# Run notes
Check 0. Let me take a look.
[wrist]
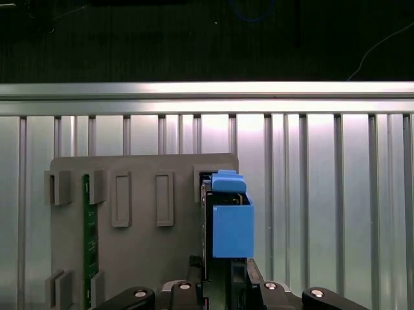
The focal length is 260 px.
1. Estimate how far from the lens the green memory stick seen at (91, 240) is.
10.3 inches.
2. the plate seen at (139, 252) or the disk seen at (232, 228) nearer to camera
The disk.
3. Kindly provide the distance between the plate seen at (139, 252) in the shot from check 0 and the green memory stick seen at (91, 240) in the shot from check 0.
2.0 inches.
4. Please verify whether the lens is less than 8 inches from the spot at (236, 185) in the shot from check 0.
Yep.
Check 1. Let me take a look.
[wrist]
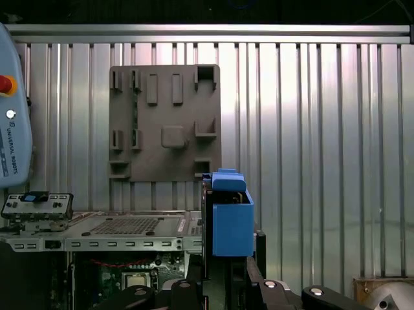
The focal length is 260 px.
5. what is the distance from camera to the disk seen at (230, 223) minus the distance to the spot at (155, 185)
-14.1 inches.
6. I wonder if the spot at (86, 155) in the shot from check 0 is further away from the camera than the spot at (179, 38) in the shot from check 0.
Nope.
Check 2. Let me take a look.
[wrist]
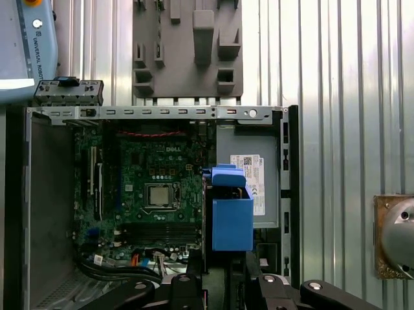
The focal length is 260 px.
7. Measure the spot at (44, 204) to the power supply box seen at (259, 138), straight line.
12.3 inches.
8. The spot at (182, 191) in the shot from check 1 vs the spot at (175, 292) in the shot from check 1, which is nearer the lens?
The spot at (175, 292) in the shot from check 1.
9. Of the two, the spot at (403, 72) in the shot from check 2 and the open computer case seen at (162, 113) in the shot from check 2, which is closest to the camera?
The open computer case seen at (162, 113) in the shot from check 2.
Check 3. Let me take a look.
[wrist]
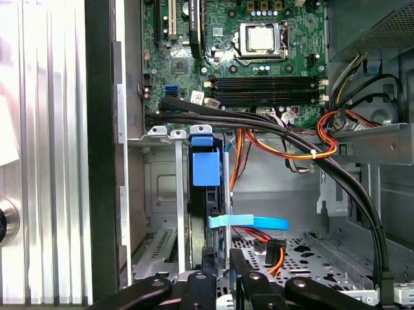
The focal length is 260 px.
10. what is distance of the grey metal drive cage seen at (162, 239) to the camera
11.8 inches.
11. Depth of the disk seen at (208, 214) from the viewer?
8.0 inches.
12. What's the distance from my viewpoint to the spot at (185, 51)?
13.4 inches.
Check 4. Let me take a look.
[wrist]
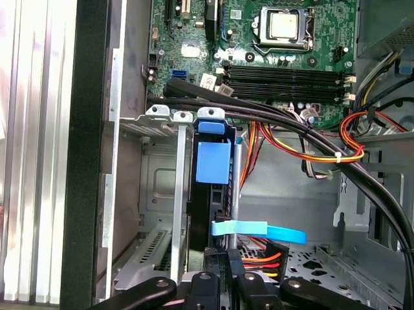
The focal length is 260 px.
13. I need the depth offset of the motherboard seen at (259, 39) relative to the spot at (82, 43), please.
6.1 inches.
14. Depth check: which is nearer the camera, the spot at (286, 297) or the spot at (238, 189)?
The spot at (286, 297).
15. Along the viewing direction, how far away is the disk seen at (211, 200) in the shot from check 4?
6.6 inches.
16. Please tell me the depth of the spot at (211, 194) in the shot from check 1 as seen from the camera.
5.1 inches.
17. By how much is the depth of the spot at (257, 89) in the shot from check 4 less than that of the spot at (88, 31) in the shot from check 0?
32.2 inches.
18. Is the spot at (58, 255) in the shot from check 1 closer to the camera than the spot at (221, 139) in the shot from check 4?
Nope.
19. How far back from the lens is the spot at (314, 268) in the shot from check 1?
19.0 inches.
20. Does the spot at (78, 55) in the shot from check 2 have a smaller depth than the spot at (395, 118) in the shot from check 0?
Nope.
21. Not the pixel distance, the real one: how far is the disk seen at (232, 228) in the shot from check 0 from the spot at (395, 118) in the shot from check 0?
10.7 inches.
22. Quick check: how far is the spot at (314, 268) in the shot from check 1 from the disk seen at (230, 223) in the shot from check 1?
17.6 inches.
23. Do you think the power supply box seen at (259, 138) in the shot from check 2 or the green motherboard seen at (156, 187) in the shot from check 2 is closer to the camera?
The power supply box.
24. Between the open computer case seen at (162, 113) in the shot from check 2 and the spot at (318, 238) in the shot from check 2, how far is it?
15.1 inches.
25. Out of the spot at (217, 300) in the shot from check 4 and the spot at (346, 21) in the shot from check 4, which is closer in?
The spot at (217, 300) in the shot from check 4.
